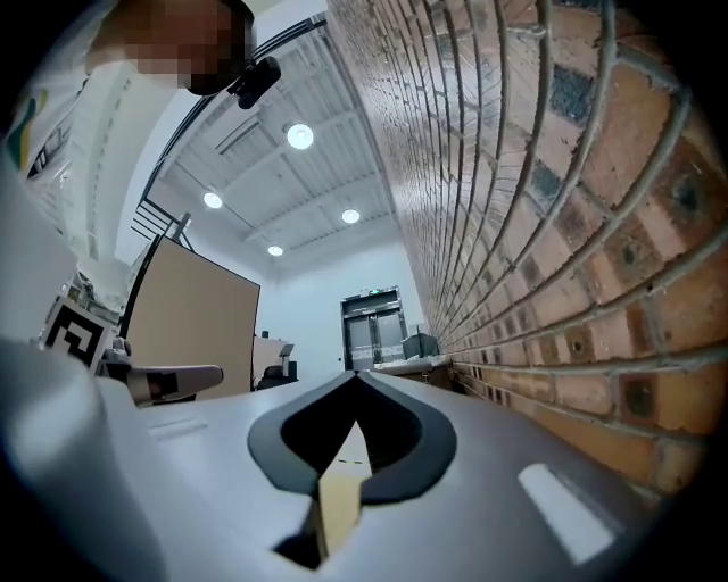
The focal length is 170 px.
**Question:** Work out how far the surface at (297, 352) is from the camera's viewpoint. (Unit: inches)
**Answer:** 207.3

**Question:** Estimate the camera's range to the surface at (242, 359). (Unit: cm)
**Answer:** 107.3

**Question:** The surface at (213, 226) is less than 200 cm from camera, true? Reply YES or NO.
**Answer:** NO.

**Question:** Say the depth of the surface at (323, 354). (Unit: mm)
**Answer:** 5020

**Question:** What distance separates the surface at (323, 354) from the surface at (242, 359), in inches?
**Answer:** 167.3

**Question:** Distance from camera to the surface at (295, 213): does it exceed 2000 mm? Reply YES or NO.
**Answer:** YES.

